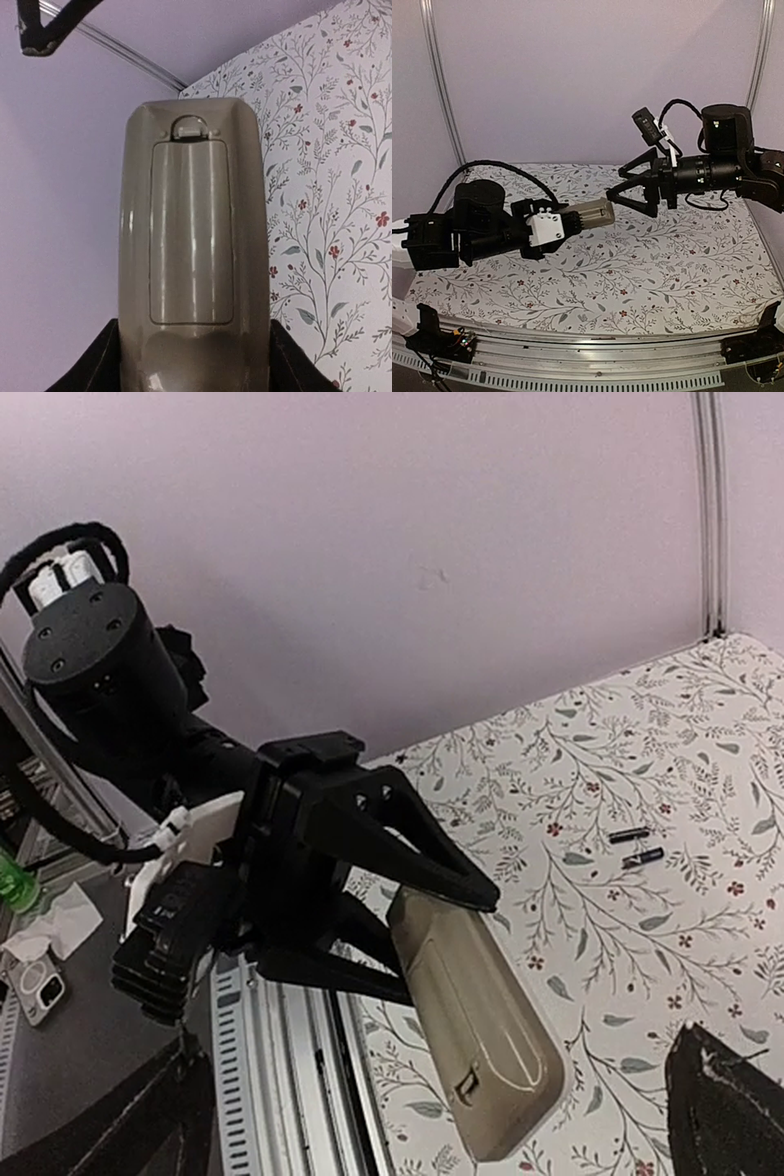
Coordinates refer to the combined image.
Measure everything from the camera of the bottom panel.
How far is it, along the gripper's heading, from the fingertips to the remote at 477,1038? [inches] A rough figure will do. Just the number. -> 2
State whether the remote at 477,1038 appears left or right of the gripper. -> right
